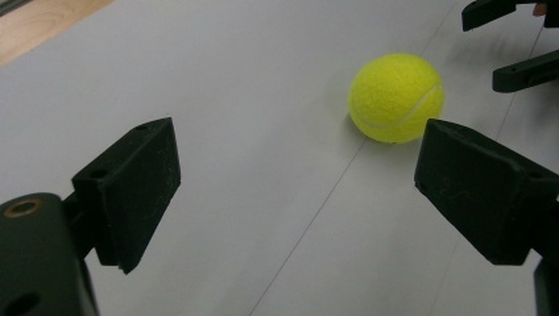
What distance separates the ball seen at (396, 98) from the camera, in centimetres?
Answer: 18.8 centimetres.
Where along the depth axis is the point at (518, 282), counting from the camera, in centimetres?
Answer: 19.1 centimetres.
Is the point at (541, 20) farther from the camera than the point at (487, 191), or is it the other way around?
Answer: The point at (541, 20).
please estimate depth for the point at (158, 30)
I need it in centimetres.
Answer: 28.6 centimetres.
